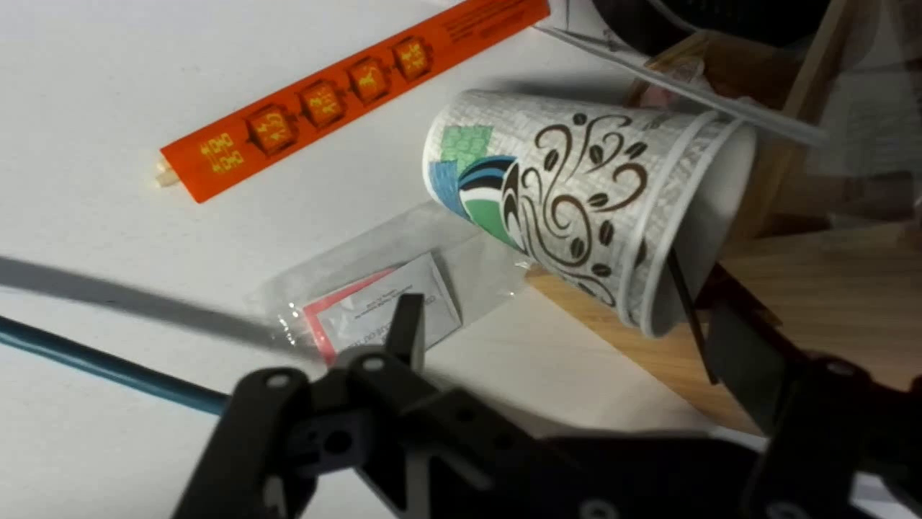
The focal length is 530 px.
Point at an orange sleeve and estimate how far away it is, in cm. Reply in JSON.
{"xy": [353, 101], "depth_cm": 26.2}
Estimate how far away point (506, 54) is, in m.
0.304
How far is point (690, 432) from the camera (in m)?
0.342
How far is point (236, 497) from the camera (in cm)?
8.0
